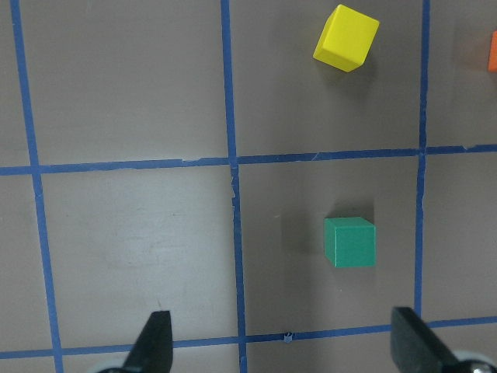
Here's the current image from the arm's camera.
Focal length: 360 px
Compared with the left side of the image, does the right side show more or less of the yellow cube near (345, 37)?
more
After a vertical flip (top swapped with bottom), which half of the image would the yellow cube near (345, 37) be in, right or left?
right
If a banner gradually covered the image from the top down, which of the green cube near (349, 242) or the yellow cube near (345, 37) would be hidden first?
the yellow cube
